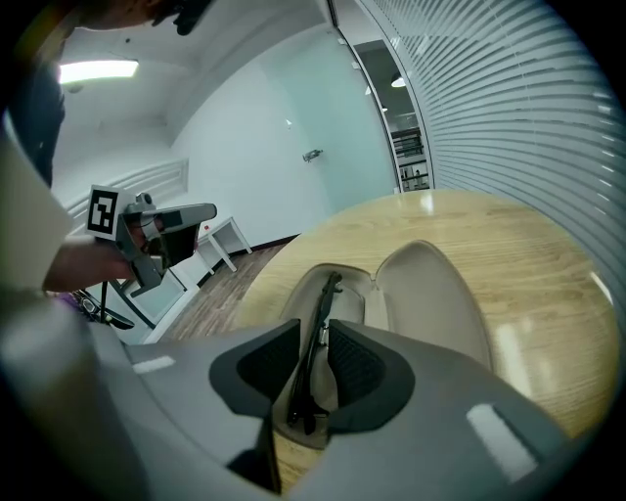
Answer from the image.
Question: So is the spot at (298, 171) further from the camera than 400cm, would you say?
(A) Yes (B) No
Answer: (B)

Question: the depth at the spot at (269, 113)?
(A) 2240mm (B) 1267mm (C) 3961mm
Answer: (B)

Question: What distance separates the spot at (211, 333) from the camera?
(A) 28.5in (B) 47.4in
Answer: (B)

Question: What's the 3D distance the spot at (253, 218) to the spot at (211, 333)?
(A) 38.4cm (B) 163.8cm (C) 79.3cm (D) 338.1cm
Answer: (B)

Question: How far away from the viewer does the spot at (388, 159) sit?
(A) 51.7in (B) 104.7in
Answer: (A)

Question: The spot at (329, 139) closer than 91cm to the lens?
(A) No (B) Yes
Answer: (A)

